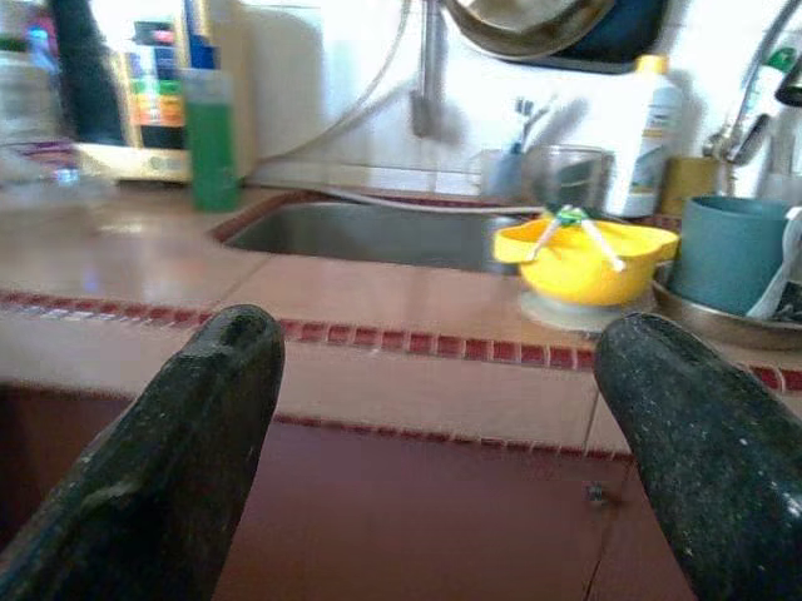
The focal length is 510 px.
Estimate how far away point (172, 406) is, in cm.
6.5
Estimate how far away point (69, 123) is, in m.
0.73
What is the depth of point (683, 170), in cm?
79.1
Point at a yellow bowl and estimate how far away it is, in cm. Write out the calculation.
Pixel: (582, 258)
Edges: (492, 241), (653, 274)
Size in the image = √((653 - 492)² + (274 - 241)²) = 164 px
Actual size ≈ 11.8 cm
Depth = focal length · actual size / size in the image = 510 · 11.8 / 164 = 36.7 cm
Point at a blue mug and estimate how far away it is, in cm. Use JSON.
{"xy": [734, 251], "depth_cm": 35.4}
